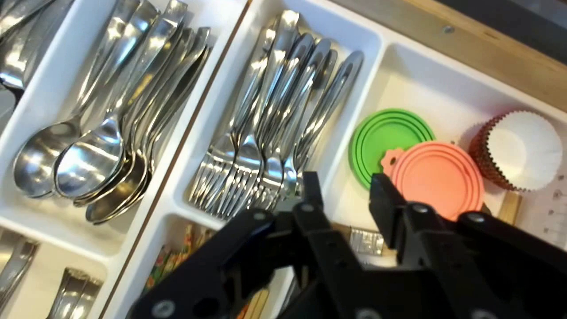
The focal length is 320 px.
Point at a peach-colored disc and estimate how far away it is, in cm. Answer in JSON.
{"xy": [436, 180], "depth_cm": 31.2}
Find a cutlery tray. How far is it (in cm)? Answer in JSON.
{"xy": [372, 75], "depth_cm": 30.0}
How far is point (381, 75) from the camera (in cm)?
32.7
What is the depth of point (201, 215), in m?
0.272
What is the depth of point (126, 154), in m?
0.289
